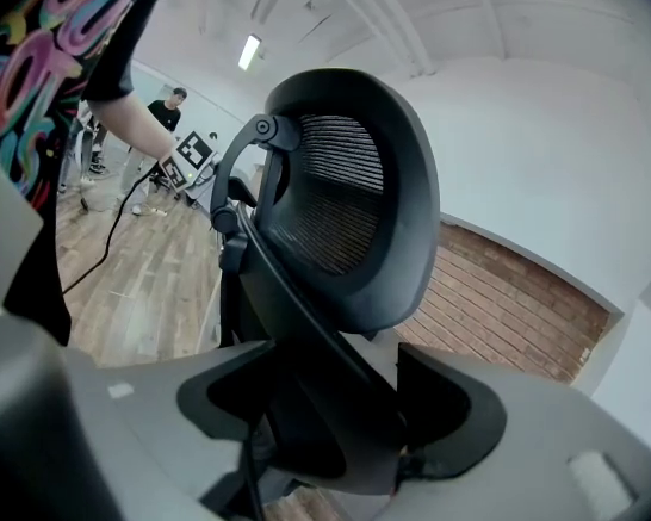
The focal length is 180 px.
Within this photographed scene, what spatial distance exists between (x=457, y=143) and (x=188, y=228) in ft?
9.85

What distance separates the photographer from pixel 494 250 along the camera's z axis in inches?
24.71

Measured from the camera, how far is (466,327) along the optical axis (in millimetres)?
643

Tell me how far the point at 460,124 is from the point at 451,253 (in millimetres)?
790

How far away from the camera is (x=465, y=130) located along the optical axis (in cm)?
71.7

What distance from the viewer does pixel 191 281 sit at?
1377 millimetres

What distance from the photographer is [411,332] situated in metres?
0.82

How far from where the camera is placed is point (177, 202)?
8.805ft

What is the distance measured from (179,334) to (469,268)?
1.64 meters

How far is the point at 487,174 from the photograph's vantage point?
0.62 m

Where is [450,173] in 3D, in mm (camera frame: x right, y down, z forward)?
(643, -453, 757)

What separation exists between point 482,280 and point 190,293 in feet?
6.21

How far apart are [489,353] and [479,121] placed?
121.7 centimetres

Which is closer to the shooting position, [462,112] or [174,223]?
[462,112]

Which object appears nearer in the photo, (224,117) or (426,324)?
(426,324)

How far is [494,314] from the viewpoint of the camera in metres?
0.57

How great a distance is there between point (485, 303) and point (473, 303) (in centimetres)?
5.3

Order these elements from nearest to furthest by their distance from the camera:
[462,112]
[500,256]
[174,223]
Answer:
[500,256] → [462,112] → [174,223]

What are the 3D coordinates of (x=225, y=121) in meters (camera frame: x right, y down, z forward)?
(-2.218, -3.026, 3.075)

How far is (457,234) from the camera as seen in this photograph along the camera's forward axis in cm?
77.4

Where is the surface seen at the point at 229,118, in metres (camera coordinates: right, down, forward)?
(-2.149, -3.091, 3.087)

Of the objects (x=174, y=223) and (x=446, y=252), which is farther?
(x=174, y=223)

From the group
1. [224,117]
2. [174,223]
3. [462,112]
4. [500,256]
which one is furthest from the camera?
[224,117]
